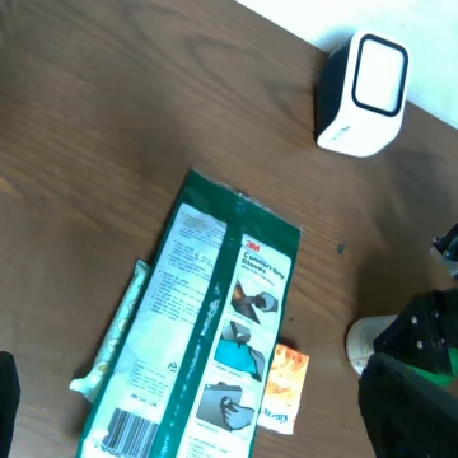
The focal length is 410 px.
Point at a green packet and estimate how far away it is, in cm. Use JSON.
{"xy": [176, 407], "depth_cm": 32.4}
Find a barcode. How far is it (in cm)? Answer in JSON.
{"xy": [130, 430], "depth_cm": 30.8}
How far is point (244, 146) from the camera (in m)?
0.47
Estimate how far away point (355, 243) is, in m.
0.49
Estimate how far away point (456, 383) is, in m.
0.49
